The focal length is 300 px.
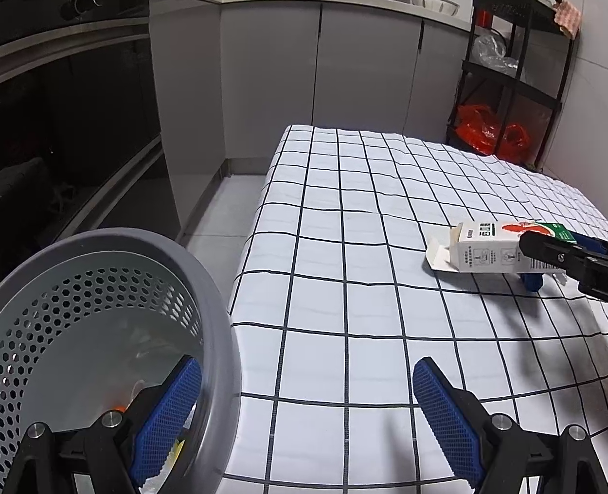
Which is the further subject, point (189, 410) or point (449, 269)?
point (449, 269)

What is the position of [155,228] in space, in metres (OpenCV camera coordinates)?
(-0.353, -0.052, 0.653)

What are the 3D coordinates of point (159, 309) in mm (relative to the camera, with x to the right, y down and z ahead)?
(-137, 57, 254)

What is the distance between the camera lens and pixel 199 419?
0.112 metres

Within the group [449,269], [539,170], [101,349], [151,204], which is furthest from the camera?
[539,170]

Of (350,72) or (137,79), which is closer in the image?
(137,79)

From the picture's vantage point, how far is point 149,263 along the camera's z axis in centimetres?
21.8

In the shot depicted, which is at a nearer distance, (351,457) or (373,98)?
(351,457)

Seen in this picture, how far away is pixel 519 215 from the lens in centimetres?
32.3

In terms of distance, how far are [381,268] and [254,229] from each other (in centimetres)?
11.4

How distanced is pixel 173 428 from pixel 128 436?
2.1 cm

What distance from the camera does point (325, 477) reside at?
0.113 meters

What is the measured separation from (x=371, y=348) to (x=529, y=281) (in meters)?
0.169

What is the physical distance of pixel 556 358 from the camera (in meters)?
0.163

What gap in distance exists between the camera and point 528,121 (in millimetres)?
724

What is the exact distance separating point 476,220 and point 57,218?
55.1cm

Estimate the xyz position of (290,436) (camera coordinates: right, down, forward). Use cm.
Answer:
(-0.7, 9.6, 13.0)

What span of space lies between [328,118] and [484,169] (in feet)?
2.480

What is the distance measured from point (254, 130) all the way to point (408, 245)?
1.006 meters

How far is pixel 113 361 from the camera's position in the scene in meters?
0.275

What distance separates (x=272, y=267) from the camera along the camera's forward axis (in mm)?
222

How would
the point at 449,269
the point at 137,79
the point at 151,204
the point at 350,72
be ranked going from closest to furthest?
the point at 449,269, the point at 137,79, the point at 151,204, the point at 350,72

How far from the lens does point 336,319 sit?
0.190 metres
